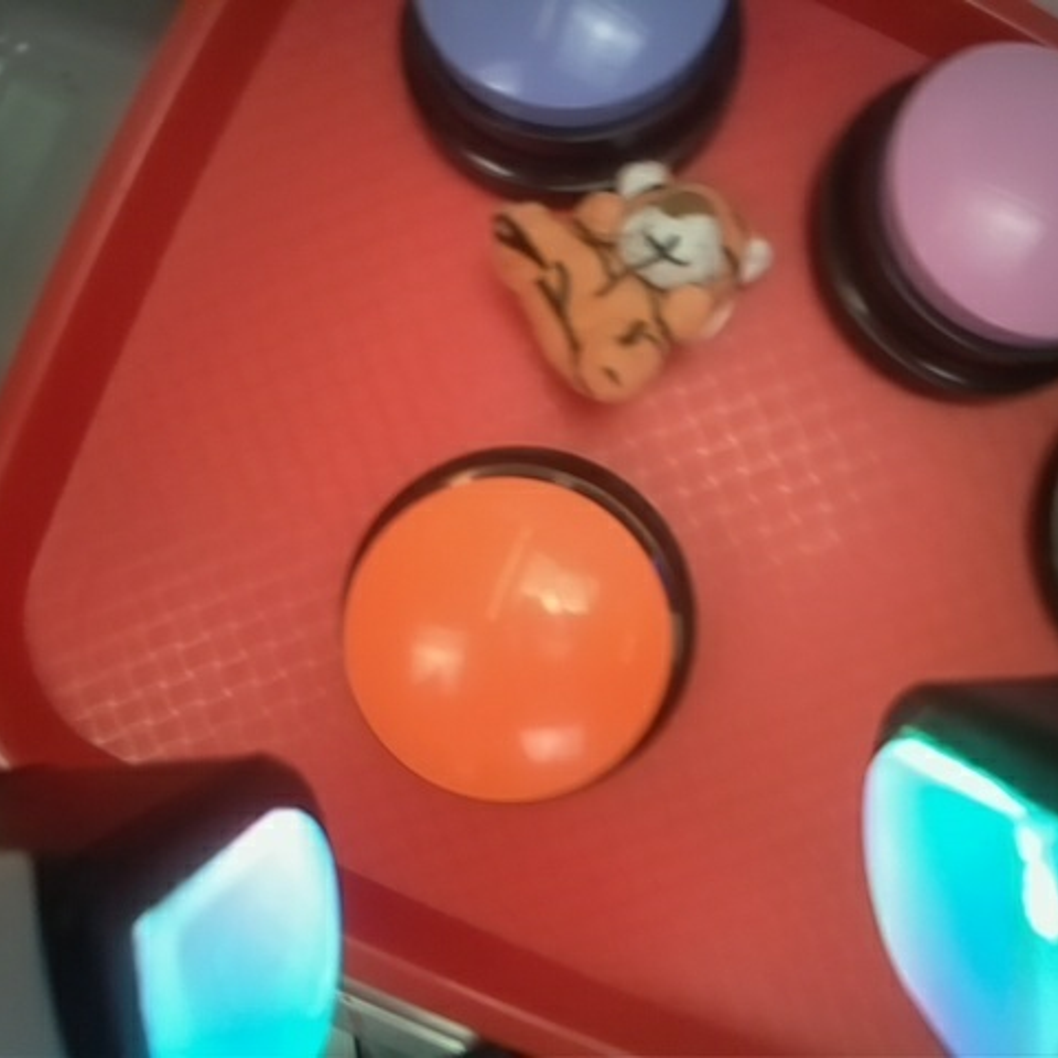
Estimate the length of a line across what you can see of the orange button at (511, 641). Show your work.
Actual span ≈ 7.1 cm
Endpoints: (511, 477), (511, 801)
Span in the image = 801 - 477 = 324 px
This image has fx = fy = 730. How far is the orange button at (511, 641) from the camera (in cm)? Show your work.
Distance = focal length · actual span / span in the image = 730 · 7.1 / 324 = 16.0 cm
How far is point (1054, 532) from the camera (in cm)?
19.0
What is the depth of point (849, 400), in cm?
19.2
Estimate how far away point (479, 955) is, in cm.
18.8
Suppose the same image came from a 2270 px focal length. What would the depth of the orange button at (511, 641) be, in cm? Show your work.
Distance = focal length · actual span / span in the image = 2270 · 7.1 / 324 = 49.7 cm
